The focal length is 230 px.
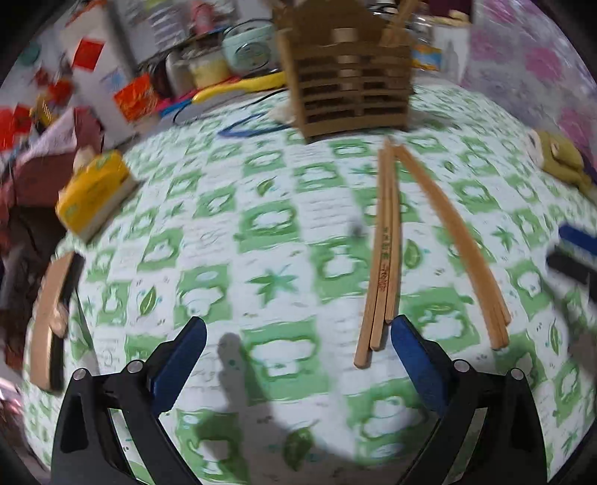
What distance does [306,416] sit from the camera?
92mm

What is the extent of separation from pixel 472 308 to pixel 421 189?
0.110m

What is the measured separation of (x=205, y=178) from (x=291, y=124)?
0.139m

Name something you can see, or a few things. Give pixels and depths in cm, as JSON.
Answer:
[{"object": "bench", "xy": [209, 239], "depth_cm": 17.0}, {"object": "chopsticks", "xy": [384, 254], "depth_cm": 13.9}, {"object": "slatted wooden holder", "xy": [351, 93], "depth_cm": 20.1}]

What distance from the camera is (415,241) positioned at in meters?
0.144

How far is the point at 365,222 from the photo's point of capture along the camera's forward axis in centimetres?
15.9

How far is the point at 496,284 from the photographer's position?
0.368ft

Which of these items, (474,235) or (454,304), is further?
(474,235)

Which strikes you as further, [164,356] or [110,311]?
[110,311]

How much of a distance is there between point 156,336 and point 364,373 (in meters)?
0.131

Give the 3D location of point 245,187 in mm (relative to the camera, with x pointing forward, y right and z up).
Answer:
(202, -50, 62)

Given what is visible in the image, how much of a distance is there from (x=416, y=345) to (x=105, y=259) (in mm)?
274

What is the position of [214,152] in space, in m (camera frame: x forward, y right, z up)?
(0.260, -0.109, 0.131)

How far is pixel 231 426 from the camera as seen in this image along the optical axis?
0.090m

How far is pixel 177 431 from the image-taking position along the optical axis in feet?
0.285

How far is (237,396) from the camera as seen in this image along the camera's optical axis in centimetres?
10.1

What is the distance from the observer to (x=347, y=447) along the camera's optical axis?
0.257ft

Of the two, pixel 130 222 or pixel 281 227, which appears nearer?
pixel 281 227
